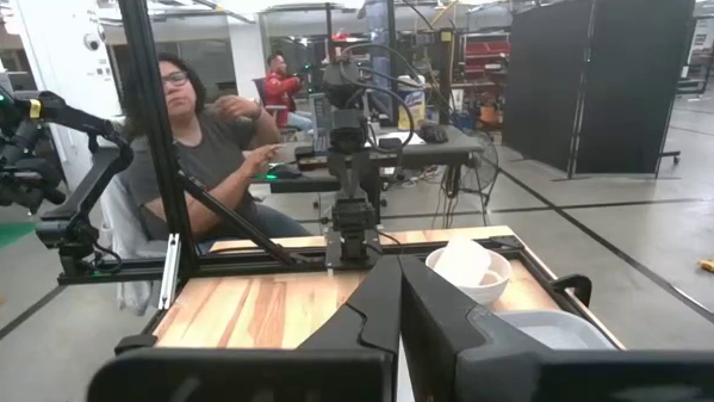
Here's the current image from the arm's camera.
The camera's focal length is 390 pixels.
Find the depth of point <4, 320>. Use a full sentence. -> Relative to the camera, point <4, 320> sits at a depth of 204 centimeters.
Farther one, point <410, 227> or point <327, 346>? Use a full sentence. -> Between point <410, 227> and point <327, 346>, the more distant from the lens is point <410, 227>.
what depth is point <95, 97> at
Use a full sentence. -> Looking through the camera, point <95, 97> is about 358 centimeters away.
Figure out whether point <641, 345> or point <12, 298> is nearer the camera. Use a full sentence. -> Between point <641, 345> and point <12, 298>, the nearer to the camera turns out to be point <641, 345>.
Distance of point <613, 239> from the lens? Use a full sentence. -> Looking through the camera, point <613, 239> is about 264 centimeters away.
